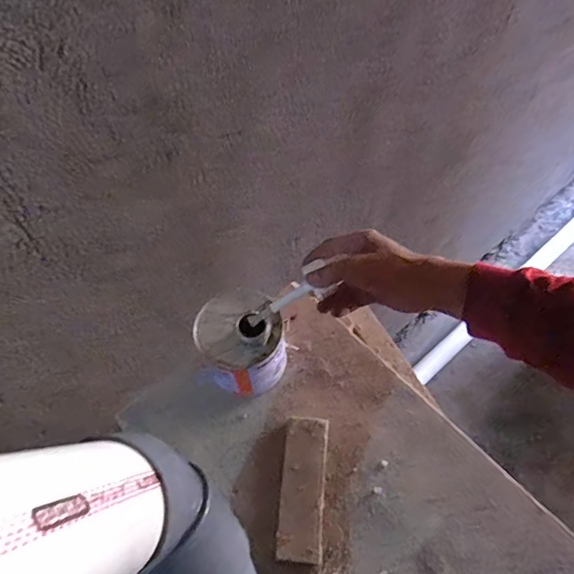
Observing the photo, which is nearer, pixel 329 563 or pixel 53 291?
pixel 329 563

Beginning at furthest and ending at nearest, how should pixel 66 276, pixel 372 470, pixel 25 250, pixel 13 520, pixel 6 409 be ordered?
1. pixel 6 409
2. pixel 66 276
3. pixel 25 250
4. pixel 372 470
5. pixel 13 520

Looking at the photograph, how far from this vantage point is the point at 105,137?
0.66 meters

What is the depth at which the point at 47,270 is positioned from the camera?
729mm

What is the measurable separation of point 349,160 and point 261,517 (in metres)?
0.80

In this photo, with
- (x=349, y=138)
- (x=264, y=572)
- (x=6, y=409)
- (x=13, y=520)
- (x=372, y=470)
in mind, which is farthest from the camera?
(x=349, y=138)

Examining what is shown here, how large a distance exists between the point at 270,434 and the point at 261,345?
0.12m

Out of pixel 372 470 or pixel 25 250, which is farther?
pixel 25 250

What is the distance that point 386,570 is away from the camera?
0.48 m

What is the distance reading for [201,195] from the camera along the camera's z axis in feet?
2.81

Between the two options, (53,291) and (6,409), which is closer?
(53,291)

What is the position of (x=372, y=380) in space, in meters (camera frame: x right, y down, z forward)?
(0.106, 0.116, 0.593)

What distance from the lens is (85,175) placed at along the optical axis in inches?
26.62

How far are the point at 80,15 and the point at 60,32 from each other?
0.098 ft

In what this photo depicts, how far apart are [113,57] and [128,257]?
332mm

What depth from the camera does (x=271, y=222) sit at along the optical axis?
3.288ft

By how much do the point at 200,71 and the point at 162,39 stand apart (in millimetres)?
83

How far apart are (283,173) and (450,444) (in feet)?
2.06

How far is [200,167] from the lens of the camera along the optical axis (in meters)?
0.80

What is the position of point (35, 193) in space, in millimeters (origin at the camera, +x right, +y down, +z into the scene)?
(-336, -125, 640)

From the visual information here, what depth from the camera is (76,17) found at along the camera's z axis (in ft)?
1.78

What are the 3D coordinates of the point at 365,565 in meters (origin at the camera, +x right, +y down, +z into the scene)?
(0.080, 0.284, 0.487)

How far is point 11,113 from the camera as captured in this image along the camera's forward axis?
562 mm
